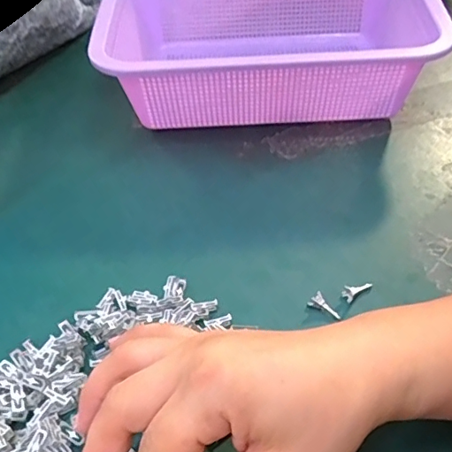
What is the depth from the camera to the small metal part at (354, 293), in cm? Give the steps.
Opposite edges: (345, 302), (371, 283)
Actual span parallel to the image plane ≈ 2.0 cm
Span in pixels = √((371 − 345)² + (302 − 283)²) = 32 px
Focal length ≈ 510 px
Distance = focal length × actual span ÷ span in pixels = 510 × 2.0 ÷ 32 = 31.9 cm
